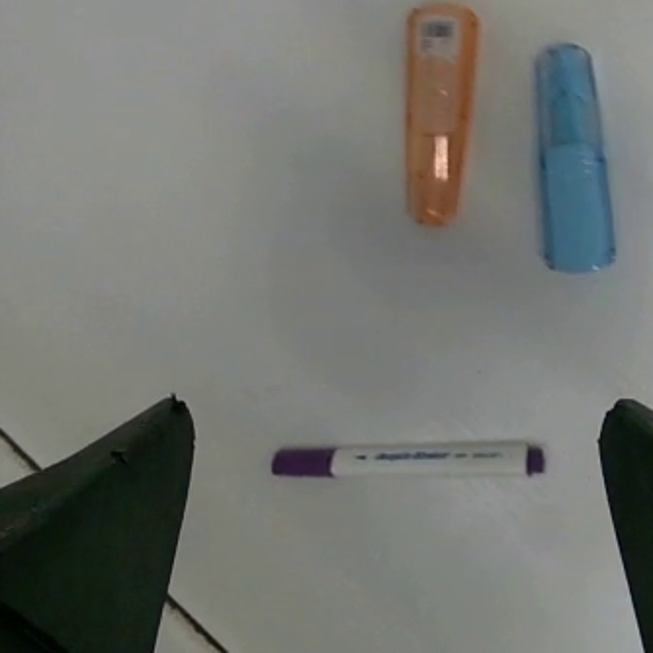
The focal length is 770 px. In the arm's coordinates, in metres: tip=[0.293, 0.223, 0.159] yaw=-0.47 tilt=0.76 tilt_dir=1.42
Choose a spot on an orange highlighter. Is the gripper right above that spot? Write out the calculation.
Orange highlighter: at (442, 30)
Going straight down, the gripper lands at: (521, 299)
Offset right in the image ≈ -0.028 m
Offset up in the image ≈ 0.104 m
Image right, in the arm's axes = (cos(yaw), sin(yaw)) = (cos(-0.47), sin(-0.47)) = (0.892, -0.453)
Image up, in the arm's axes = (-sin(yaw), cos(yaw)) = (0.453, 0.892)
Move = offset right × image right + offset up × image up = -0.028 × (0.892, -0.453) + 0.104 × (0.453, 0.892) = (0.022, 0.105) m
New position = tip + move = (0.293, 0.223) + (0.022, 0.105) = (0.315, 0.328) m
Length of the move = √(0.022² + 0.105²) = 0.107 m
Lined up (within 0.02 m)? 0.107 ≥ 0.02, so no
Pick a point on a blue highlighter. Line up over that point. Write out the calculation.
Blue highlighter: at (577, 217)
Going straight down, the gripper lands at: (521, 299)
Offset right in the image ≈ 0.023 m
Offset up in the image ≈ 0.034 m
Image right, in the arm's axes = (cos(yaw), sin(yaw)) = (cos(-0.47), sin(-0.47)) = (0.892, -0.453)
Image up, in the arm's axes = (-sin(yaw), cos(yaw)) = (0.453, 0.892)
Move = offset right × image right + offset up × image up = 0.023 × (0.892, -0.453) + 0.034 × (0.453, 0.892) = (0.036, 0.020) m
New position = tip + move = (0.293, 0.223) + (0.036, 0.020) = (0.329, 0.243) m
Length of the move = √(0.036² + 0.020²) = 0.041 m
Lined up before the move (within 0.02 m)? 0.041 ≥ 0.02, so no
